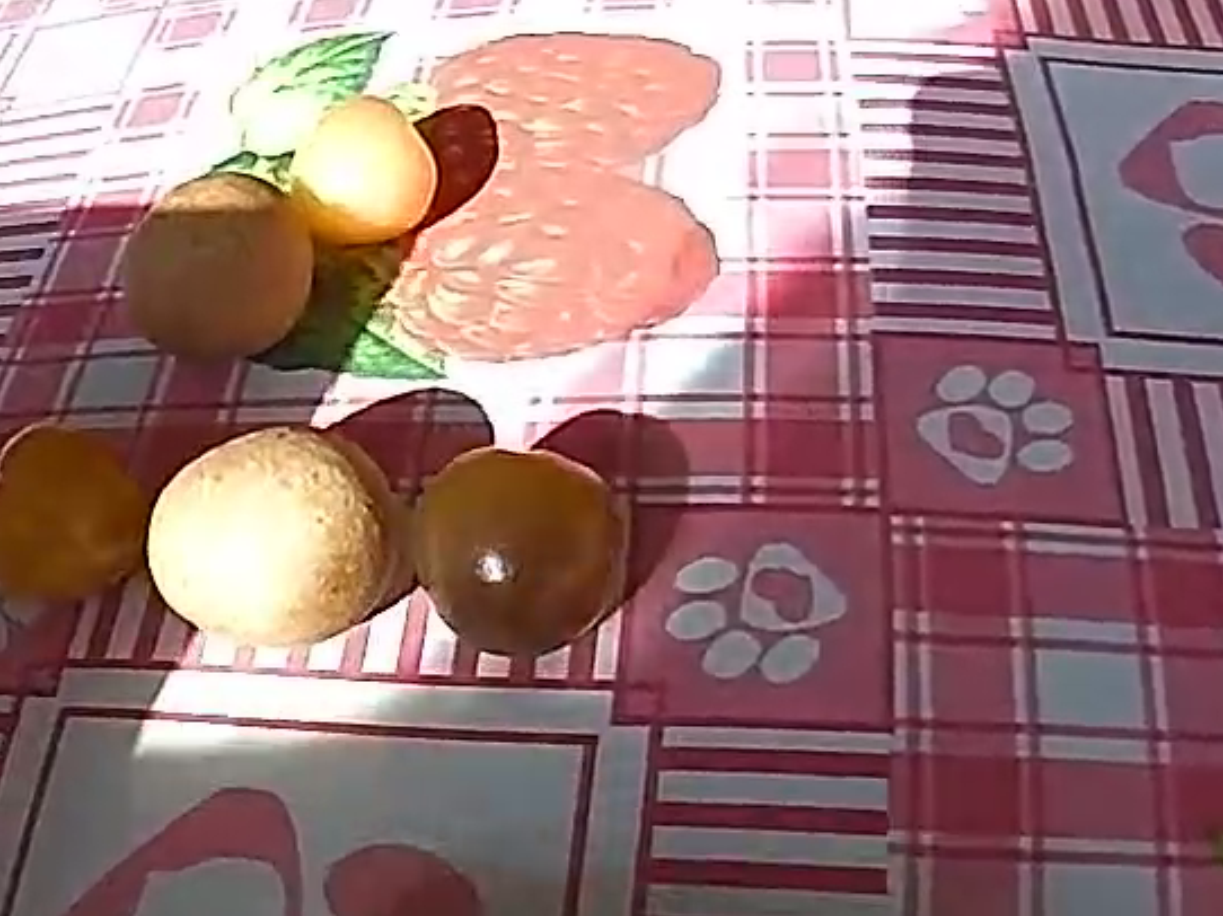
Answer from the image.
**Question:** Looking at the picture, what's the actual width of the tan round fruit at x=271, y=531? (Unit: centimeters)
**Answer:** Probably around 2.7 cm.

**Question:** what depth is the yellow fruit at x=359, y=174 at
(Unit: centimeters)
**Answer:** Maybe 18.0 cm.

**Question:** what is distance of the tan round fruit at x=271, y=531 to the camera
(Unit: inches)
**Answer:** 5.6 in or so.

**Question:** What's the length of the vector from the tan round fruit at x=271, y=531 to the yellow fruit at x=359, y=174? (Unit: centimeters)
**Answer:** Roughly 6.4 cm.

